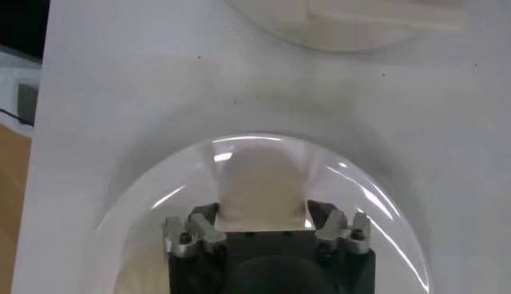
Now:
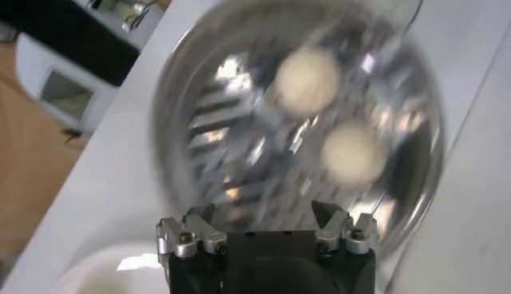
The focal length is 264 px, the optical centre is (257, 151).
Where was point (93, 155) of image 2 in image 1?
[62, 59]
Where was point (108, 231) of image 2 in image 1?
[135, 163]
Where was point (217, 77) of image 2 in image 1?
out of view
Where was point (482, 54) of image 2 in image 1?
out of view
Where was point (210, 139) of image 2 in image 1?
out of view
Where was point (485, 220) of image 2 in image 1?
out of view
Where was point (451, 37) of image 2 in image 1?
out of view
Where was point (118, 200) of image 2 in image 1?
[129, 110]
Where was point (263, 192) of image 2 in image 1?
out of view
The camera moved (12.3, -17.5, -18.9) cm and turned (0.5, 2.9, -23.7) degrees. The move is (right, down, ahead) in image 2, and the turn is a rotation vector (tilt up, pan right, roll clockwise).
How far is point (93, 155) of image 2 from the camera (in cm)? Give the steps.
Match in image 1: (62, 59)
Lens distortion: small
With the camera's turn undone = (62, 59) rotated by (-0.5, -2.9, 23.7) degrees = (97, -17)
Disparity in y = -17 - 155 = -172 px
Pixels from centre = -17 - 151 = -168 px
Depth = (focal length × move down - pixels from centre × move ahead) / disparity = (264 × (-17.5) - (-168) × (-18.9)) / (-172) = (-4620 - 3175.2) / (-172) = -7795.2 / (-172) = 45.3 cm
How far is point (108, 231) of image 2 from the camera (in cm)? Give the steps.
Match in image 1: (135, 163)
Lens distortion: small
With the camera's turn undone = (135, 163) rotated by (-0.5, -2.9, 23.7) degrees = (124, 112)
Disparity in y = 112 - 231 = -119 px
Pixels from centre = 112 - 151 = -39 px
Depth = (focal length × move down - pixels from centre × move ahead) / disparity = (264 × (-17.5) - (-39) × (-18.9)) / (-119) = (-4620 - 737.1) / (-119) = -5357.1 / (-119) = 45.0 cm
